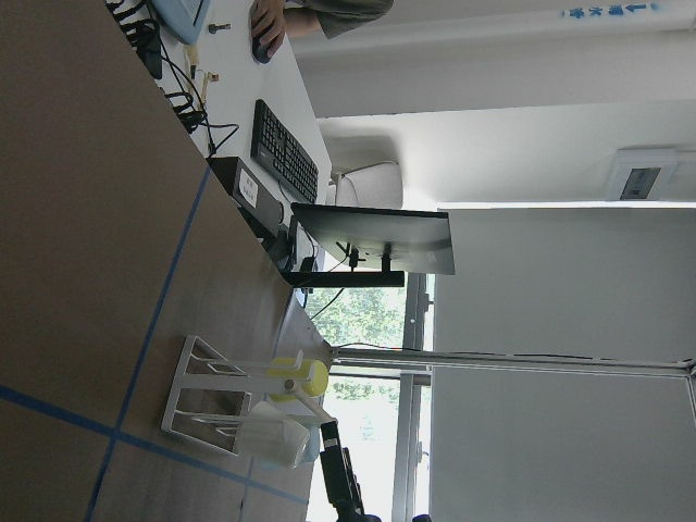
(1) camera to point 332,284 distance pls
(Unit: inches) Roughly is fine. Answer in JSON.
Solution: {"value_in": 49}
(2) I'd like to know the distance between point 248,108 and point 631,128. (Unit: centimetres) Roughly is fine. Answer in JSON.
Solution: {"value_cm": 181}
